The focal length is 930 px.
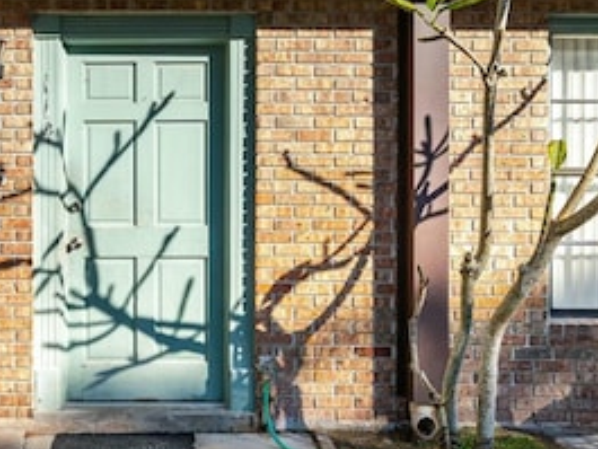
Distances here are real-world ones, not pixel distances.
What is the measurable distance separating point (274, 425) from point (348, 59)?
2.26m

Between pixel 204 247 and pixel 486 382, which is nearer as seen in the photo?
pixel 486 382

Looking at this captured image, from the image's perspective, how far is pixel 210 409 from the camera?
579 centimetres

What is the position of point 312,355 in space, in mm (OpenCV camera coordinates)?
(68, 795, 5793)

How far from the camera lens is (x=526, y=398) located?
6029 mm

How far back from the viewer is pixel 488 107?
455cm

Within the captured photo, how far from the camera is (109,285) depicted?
5750 millimetres

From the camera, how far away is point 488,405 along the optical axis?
498 centimetres

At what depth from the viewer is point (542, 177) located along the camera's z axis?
19.7ft

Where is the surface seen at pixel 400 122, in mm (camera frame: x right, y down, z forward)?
(596, -617, 5810)

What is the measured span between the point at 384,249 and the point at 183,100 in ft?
5.05

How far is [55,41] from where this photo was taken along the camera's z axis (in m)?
5.56

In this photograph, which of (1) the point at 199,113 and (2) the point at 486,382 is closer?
(2) the point at 486,382

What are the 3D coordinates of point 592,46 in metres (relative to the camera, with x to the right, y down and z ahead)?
(1.81, -1.12, 6.21)

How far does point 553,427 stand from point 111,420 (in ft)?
8.83

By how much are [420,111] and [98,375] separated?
254cm

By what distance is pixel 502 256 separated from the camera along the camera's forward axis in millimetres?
5954

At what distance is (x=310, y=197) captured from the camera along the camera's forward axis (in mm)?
5748

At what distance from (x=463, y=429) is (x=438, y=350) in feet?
1.59

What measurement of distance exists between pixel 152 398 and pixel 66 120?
1824 millimetres
